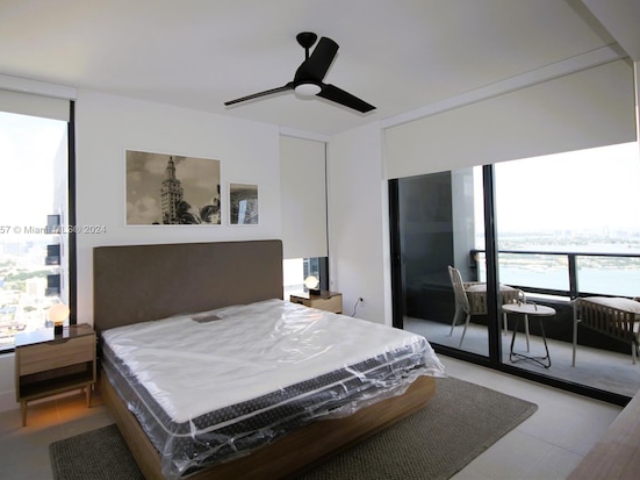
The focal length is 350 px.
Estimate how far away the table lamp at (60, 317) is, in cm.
292.6
